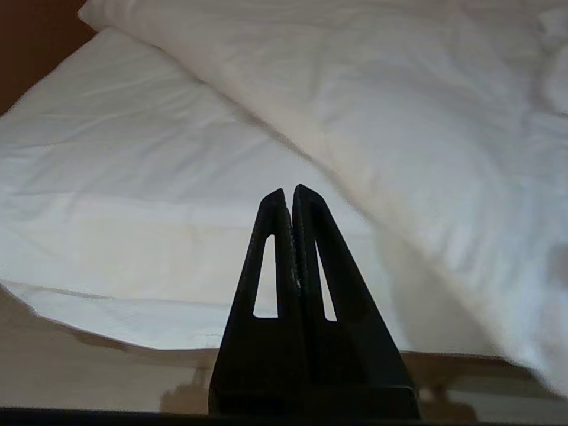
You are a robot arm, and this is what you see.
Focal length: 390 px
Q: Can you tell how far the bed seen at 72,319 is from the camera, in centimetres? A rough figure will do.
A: roughly 60 cm
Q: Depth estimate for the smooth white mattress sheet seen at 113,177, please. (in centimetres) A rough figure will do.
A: roughly 49 cm
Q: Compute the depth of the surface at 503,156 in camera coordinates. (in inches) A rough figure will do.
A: roughly 17 in
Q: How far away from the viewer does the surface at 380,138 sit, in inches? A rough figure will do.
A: roughly 16 in
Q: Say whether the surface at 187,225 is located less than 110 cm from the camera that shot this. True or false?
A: true
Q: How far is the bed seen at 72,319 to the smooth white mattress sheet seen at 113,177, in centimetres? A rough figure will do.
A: roughly 27 cm
